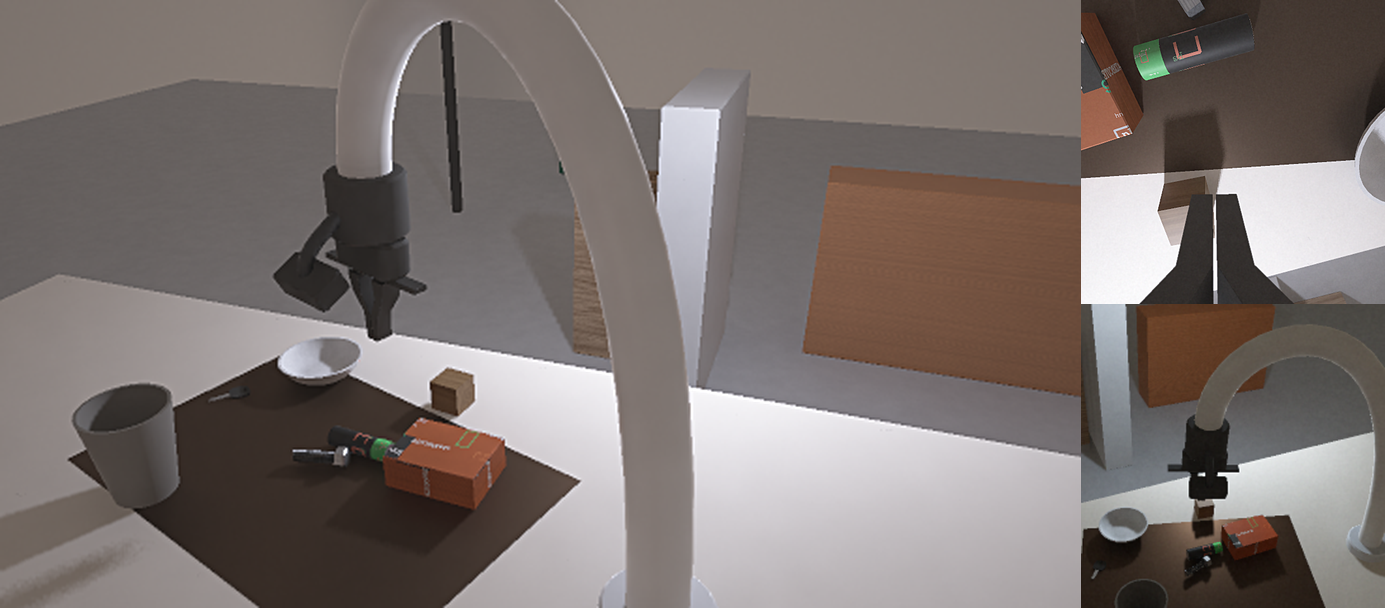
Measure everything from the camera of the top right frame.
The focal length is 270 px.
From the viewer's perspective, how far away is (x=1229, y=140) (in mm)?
204

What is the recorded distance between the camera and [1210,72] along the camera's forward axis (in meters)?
0.179

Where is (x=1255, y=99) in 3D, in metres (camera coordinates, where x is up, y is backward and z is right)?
(0.038, -0.191, 0.016)

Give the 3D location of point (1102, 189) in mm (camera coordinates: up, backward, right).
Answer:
(-31, -214, -108)

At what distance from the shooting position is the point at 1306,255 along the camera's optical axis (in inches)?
10.63

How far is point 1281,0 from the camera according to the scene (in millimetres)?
165

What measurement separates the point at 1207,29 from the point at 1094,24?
6.6 cm

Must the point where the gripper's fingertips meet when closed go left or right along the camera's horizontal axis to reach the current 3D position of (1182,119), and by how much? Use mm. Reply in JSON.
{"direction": "left", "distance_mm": 30}

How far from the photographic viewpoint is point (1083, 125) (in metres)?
0.152

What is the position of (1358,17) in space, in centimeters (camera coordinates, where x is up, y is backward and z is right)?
(8.5, -17.4, 7.8)

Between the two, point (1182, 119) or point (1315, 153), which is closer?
point (1182, 119)

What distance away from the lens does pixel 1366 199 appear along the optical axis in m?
0.244

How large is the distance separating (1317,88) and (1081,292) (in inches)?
11.74

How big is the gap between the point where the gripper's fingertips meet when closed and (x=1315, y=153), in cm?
14.5

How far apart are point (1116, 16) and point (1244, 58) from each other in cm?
8.4

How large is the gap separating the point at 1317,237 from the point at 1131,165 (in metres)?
0.183

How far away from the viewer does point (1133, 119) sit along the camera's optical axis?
6.51 inches

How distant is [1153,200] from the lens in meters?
0.224

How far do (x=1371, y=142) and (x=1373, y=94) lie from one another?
0.036 meters

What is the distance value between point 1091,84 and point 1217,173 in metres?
0.113

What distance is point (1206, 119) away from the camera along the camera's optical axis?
0.194 m
